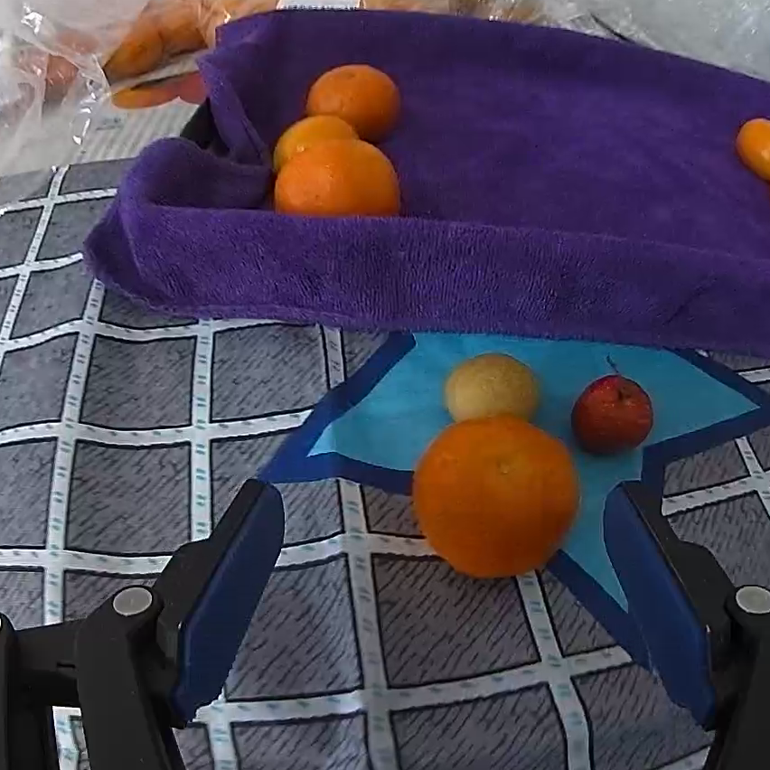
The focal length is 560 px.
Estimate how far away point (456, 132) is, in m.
0.25
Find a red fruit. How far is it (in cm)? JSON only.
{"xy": [613, 417], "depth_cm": 14.7}
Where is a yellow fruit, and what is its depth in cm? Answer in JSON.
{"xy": [492, 384], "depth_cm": 14.6}
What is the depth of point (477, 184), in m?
0.23
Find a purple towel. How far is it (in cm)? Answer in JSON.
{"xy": [577, 192], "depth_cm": 23.2}
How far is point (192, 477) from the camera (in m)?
0.14
